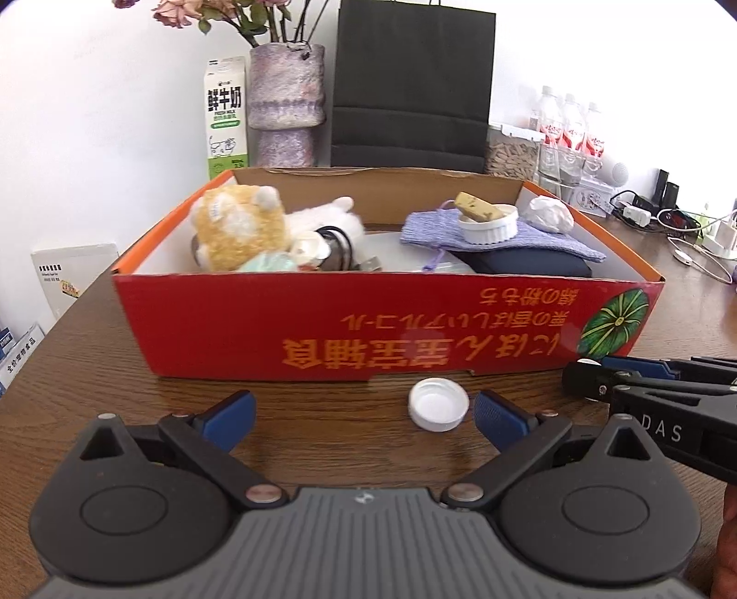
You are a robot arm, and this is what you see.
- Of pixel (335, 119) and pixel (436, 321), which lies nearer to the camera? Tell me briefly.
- Pixel (436, 321), it seems.
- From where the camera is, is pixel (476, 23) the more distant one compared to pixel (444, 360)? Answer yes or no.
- Yes.
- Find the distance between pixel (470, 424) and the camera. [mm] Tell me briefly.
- About 167 mm from the camera.
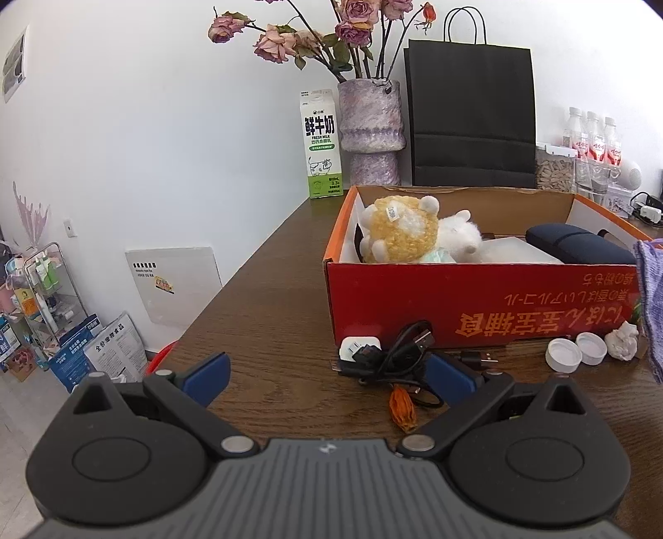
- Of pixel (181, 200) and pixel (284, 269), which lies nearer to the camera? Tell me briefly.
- Pixel (284, 269), it seems.
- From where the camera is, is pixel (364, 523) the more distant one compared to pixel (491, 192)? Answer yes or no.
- No.
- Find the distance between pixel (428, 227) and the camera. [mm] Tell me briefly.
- About 220 mm from the camera.
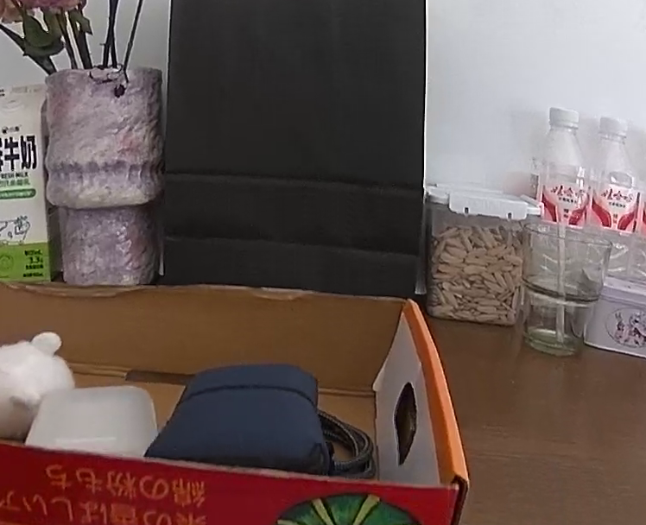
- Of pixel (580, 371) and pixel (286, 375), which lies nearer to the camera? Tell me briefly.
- Pixel (286, 375), it seems.
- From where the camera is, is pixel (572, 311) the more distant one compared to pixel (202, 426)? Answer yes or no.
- Yes.
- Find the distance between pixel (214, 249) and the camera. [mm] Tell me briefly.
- About 644 mm from the camera.
